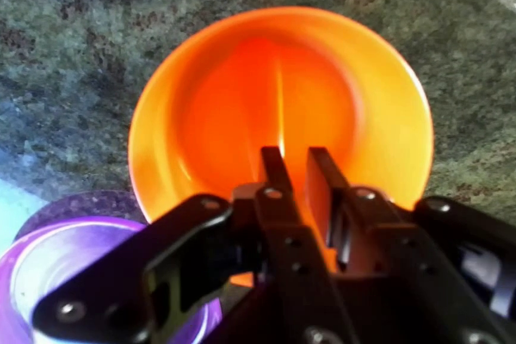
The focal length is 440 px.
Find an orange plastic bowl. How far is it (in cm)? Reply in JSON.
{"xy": [287, 79], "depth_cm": 20.0}
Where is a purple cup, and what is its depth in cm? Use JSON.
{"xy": [54, 252], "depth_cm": 33.8}
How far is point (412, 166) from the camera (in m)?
0.18
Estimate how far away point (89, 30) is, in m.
0.28
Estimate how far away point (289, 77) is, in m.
0.20
